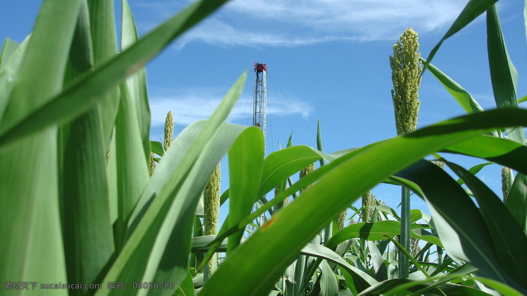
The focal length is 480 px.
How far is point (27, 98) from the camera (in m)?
0.588
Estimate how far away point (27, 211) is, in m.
0.603
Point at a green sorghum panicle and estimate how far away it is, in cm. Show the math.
Position in the image: (211, 206)
Opposite edges: (209, 275), (218, 163)
Span in pixels = √((218 - 209)² + (275 - 163)²) = 112 px
True span ≈ 31.8 cm
Depth = focal length · true span / span in pixels = 480 · 31.8 / 112 = 136.3 cm
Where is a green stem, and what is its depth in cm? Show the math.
Position in the image: (404, 232)
Opposite edges: (403, 277), (405, 187)
Span in pixels = √((405 - 403)² + (277 - 187)²) = 90 px
True span ≈ 19.4 cm
Depth = focal length · true span / span in pixels = 480 · 19.4 / 90 = 103.5 cm
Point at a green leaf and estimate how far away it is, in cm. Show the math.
Position in the image: (128, 164)
Opposite edges: (117, 252), (128, 84)
Span in pixels = √((128 - 117)² + (252 - 84)²) = 168 px
True span ≈ 26.4 cm
Depth = focal length · true span / span in pixels = 480 · 26.4 / 168 = 75.4 cm
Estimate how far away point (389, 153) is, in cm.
59.5
